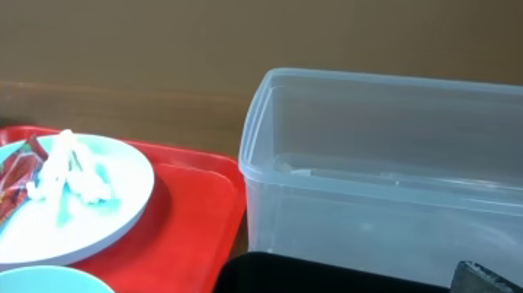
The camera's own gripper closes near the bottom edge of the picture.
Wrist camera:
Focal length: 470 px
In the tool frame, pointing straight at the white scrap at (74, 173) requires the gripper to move down.
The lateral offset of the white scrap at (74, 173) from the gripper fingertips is 136 millimetres to the left.
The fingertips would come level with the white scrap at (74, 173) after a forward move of 294 millimetres.
